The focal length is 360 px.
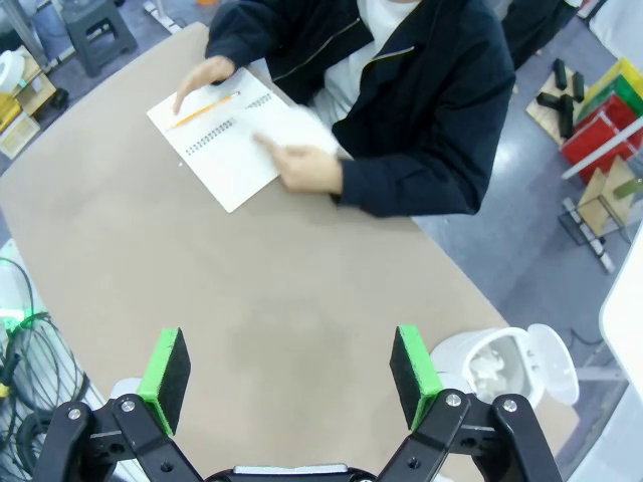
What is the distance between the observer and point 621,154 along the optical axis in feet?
4.643

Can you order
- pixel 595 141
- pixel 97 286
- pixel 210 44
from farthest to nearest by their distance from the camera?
pixel 595 141, pixel 210 44, pixel 97 286

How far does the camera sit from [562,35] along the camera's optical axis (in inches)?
83.75

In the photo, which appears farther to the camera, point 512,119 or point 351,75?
point 512,119

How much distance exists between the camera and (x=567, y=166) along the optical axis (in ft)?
5.841

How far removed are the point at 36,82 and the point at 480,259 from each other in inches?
95.43

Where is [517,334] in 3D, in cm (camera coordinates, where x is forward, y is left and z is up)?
(44.9, -27.2, -11.7)

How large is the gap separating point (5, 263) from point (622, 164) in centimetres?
249.7

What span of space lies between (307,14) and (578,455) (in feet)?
7.287

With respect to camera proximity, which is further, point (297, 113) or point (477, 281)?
point (477, 281)

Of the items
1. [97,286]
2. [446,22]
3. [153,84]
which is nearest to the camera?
[446,22]

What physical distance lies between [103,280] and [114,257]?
4.3cm

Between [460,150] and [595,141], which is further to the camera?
[595,141]

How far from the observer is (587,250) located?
166.4 cm

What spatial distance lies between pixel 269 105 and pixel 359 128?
0.629ft

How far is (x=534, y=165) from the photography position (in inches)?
68.98

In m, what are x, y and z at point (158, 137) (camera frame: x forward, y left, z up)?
(0.610, 0.304, 0.211)

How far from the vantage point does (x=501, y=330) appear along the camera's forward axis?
0.449 m

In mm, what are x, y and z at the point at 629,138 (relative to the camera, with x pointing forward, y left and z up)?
(1348, -1603, 589)

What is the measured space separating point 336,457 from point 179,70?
77.4 centimetres

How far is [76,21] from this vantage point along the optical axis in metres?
1.248

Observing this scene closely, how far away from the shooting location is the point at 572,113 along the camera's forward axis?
5.766 feet

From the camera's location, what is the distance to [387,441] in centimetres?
52.0
